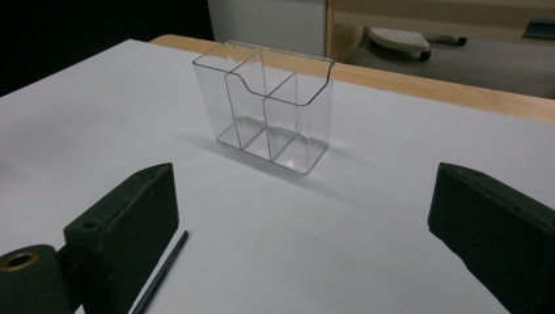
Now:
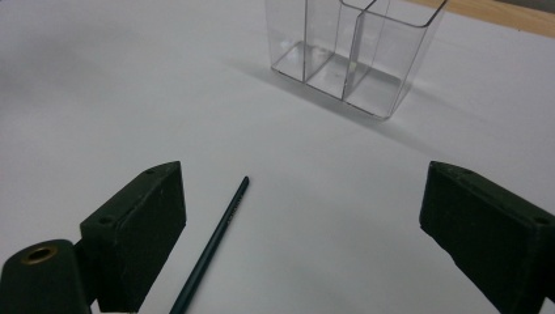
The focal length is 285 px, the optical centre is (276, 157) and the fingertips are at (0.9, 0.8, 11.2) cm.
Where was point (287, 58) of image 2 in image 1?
[229, 131]
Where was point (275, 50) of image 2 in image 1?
[218, 125]
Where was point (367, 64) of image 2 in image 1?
[294, 131]
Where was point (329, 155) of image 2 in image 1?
[257, 207]
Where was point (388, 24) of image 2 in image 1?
[282, 105]
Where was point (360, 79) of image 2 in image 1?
[286, 143]
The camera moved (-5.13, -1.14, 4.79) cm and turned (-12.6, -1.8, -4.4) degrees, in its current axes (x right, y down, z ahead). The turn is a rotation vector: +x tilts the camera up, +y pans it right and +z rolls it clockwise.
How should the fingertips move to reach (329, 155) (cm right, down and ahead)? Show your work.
Match in image 1: (257, 207)
Lens distortion: small
Without the rotation = (257, 207) rotated by (12.6, 1.8, 4.4) degrees = (265, 143)
Shift in x = 265 - 329 = -64 px
Pixels from centre = 265 - 276 = -11 px
Depth = (focal length * move right - pixels from centre * move ahead) / shift = (285 * (-5.13) - (-11) * 4.79) / (-64) = (-1462.05 - (-52.69)) / (-64) = -1409.36 / (-64) = 22.0 cm
Right of the camera = (x - centre x) * depth / focal length = (329 - 276) * 22.0 / 285 = 4.1 cm
Down from the camera = (y - centre y) * depth / focal length = (155 - 157) * 22.0 / 285 = -0.2 cm
Offset = (right, down, depth) - fingertips = (4.1, -0.2, 22.0) - (0.9, 0.8, 11.2) = (3.2, -1.0, 10.8) cm
Between the fingers? no
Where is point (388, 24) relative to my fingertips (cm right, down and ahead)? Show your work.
Match in image 1: (282, 105)
Lens distortion: small
Without the rotation = (282, 105) rotated by (12.6, 1.8, 4.4) degrees = (298, 37)
Shift in x = 298 - 388 = -90 px
Pixels from centre = 298 - 276 = 22 px
Depth = (focal length * move right - pixels from centre * move ahead) / shift = (285 * (-5.13) - 22 * 4.79) / (-90) = (-1462.05 - 105.38) / (-90) = -1567.43 / (-90) = 17.4 cm
Right of the camera ~ 6.9 cm
Down from the camera ~ -8.2 cm
Offset = (right, down, depth) - fingertips = (6.9, -8.2, 17.4) - (0.9, 0.8, 11.2) = (6.0, -9.0, 6.2) cm
Between the fingers? no
